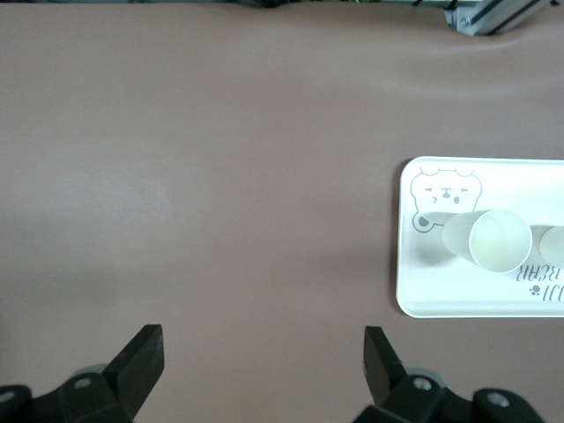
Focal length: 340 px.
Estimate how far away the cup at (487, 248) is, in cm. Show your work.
True span ≈ 7.7 cm
Opposite edges: (487, 211), (487, 270)
Span in the image = 270 − 211 = 59 px
Depth = focal length × true span / span in the image = 340 × 7.7 / 59 = 44.4 cm
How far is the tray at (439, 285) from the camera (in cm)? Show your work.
True span ≈ 22.3 cm
Opposite edges: (480, 159), (480, 316)
Span in the image = 316 − 159 = 157 px
Depth = focal length × true span / span in the image = 340 × 22.3 / 157 = 48.3 cm
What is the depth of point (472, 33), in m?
0.47
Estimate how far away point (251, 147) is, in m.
0.46
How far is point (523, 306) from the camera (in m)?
0.49
